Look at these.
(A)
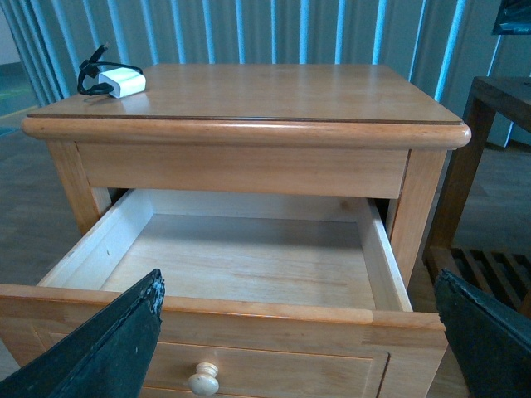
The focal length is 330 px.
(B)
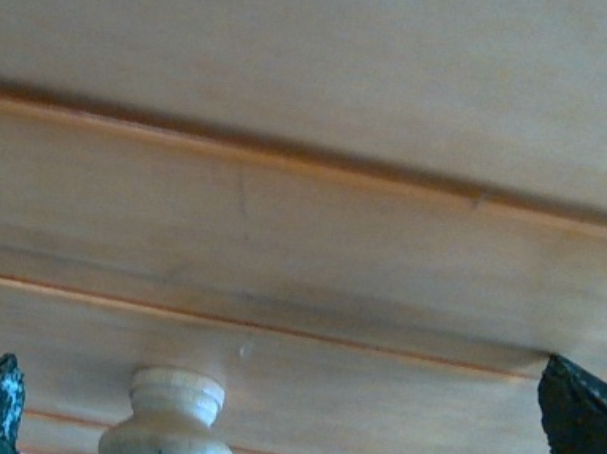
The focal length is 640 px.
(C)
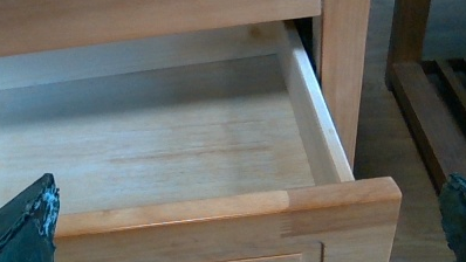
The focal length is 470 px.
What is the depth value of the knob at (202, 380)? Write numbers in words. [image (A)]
ten inches
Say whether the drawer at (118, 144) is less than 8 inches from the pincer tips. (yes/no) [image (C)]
no
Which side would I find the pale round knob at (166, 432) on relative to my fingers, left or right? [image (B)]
left
